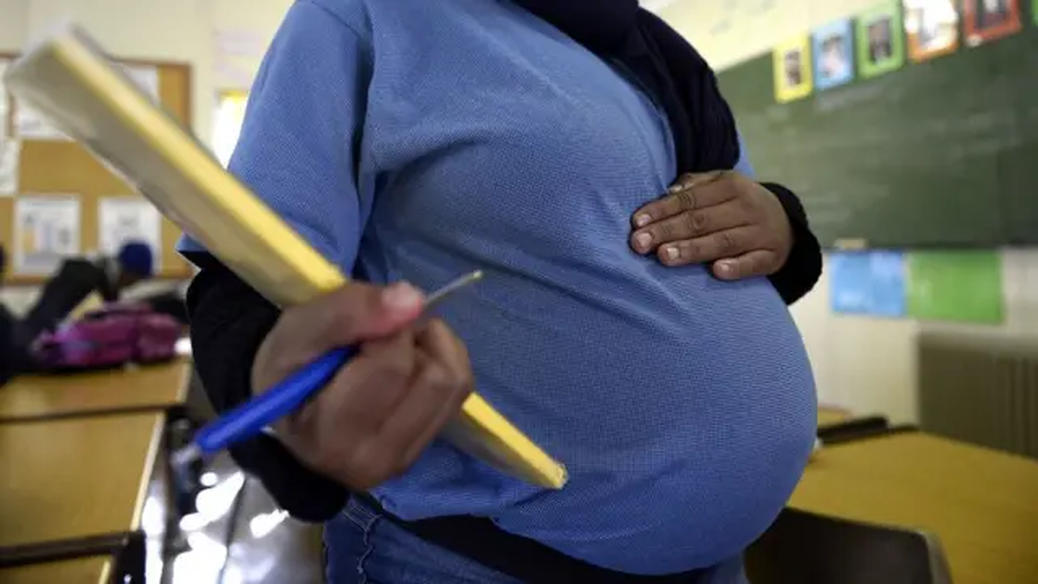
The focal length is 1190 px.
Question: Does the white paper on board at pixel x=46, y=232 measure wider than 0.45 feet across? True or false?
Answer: True

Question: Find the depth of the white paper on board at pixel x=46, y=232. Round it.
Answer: 14 feet

